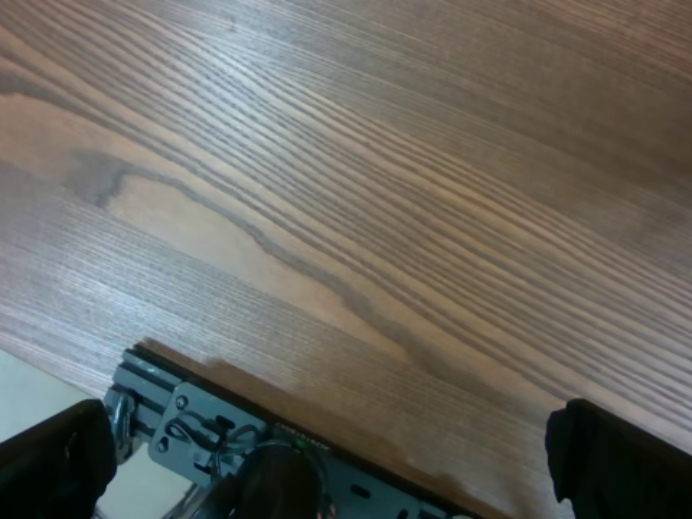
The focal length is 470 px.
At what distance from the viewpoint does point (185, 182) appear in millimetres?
355

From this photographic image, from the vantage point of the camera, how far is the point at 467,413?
35.1 cm

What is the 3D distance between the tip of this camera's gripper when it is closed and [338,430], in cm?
28.2

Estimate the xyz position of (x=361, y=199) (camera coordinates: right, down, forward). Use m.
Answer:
(0.011, -0.044, 0.347)

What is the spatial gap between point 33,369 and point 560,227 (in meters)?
0.427

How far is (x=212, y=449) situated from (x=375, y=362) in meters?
0.137

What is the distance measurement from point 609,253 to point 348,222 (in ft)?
0.620

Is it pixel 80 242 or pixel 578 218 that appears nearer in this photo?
pixel 578 218

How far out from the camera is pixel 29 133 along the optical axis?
0.362m

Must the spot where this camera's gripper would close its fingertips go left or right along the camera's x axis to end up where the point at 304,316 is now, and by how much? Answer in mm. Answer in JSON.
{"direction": "left", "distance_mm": 29}

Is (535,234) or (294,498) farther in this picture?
(535,234)

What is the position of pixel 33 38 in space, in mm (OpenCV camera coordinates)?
(-243, -172, 358)

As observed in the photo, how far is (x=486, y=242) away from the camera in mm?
342

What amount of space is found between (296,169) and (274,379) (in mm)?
161

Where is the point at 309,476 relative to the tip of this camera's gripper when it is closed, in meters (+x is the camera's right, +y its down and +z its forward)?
(-0.022, 0.106, 0.205)

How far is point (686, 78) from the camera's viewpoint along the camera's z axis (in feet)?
1.067

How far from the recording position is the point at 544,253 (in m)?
0.340

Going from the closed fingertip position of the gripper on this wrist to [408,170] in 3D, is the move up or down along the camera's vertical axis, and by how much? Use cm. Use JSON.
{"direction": "up", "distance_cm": 9.9}

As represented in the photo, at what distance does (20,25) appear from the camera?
358 millimetres

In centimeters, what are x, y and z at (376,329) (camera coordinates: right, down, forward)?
(2.3, 5.2, 35.2)

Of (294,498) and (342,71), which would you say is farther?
(342,71)

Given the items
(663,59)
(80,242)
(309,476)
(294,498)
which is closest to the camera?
(294,498)

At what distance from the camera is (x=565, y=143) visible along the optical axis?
13.16 inches

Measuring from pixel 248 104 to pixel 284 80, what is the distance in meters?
0.032

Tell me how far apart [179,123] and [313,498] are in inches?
10.97

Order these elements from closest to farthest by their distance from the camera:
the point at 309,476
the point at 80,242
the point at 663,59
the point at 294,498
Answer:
the point at 294,498 < the point at 309,476 < the point at 663,59 < the point at 80,242

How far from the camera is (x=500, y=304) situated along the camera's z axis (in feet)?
1.129
